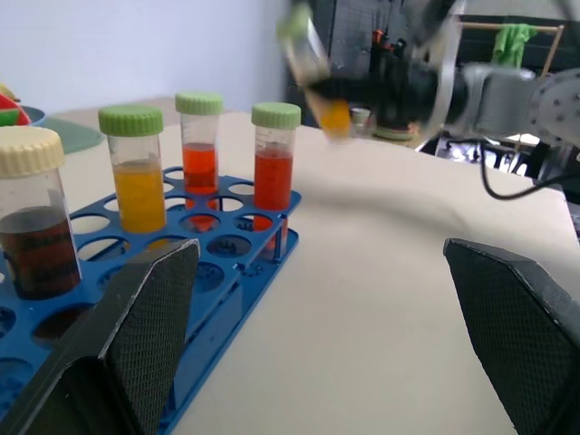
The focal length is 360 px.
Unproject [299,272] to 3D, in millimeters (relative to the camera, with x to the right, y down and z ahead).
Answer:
(7, 41, 277)

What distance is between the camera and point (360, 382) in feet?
0.63

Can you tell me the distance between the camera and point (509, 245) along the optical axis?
347 millimetres

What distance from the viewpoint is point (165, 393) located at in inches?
2.94

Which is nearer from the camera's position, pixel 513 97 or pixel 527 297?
pixel 527 297

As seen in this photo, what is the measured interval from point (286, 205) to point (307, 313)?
84mm

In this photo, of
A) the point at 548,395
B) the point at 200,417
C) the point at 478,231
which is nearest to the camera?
the point at 548,395

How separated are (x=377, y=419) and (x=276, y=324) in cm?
7.9

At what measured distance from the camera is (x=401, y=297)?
260mm

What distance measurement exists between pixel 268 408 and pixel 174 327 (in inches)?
4.62

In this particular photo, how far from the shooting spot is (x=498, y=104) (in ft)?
1.03

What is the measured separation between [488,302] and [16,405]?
0.288ft

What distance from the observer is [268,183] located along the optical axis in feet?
0.86

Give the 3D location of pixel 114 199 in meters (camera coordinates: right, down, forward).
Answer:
(-0.133, -0.015, 0.270)

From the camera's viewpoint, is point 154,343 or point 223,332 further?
point 223,332

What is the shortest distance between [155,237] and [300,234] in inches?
5.46

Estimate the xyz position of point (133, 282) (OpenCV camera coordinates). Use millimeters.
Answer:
(-30, 12, 68)

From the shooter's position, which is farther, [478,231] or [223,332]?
[478,231]

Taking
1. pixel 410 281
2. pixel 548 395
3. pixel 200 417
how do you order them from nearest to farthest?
pixel 548 395 < pixel 200 417 < pixel 410 281

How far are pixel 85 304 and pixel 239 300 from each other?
0.08 meters

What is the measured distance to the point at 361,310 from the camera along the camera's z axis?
24.4 centimetres

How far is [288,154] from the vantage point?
10.21 inches

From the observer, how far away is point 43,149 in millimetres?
141
